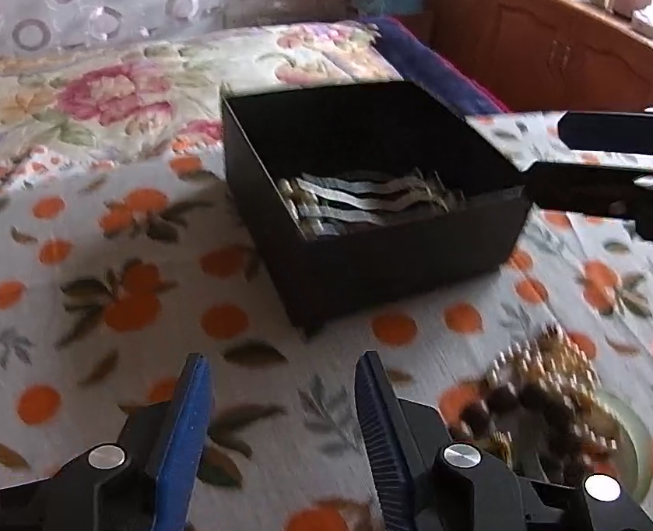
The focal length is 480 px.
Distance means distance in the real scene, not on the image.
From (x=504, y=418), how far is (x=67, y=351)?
0.628 ft

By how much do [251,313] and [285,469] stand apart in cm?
7.8

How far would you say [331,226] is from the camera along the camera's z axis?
9.32 inches

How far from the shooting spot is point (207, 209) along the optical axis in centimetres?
27.1

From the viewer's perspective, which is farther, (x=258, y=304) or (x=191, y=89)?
(x=191, y=89)

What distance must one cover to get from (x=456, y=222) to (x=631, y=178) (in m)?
0.083

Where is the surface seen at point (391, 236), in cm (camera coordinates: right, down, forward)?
(2.6, -1.2, 19.4)

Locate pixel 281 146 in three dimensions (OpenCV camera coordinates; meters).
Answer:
(-0.027, -0.072, 0.284)

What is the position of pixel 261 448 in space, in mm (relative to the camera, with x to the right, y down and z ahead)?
(-24, 71, 174)

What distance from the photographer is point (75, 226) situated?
0.250m

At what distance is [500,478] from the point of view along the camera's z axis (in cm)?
7.1

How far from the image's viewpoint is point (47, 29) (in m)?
1.542

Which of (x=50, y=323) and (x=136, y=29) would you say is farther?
(x=136, y=29)

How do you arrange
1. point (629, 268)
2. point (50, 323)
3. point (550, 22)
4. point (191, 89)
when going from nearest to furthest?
point (50, 323), point (629, 268), point (191, 89), point (550, 22)

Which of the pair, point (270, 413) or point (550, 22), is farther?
point (550, 22)

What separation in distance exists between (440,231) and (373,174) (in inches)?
3.69

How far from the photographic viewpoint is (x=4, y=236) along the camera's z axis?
23.7 centimetres

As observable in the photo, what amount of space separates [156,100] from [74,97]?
0.699 ft

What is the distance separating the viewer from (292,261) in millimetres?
196

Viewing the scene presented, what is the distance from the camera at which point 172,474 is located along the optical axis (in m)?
0.074

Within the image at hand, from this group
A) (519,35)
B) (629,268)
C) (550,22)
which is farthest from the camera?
(519,35)

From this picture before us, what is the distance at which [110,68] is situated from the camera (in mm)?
1040

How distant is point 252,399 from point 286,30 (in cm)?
130.9
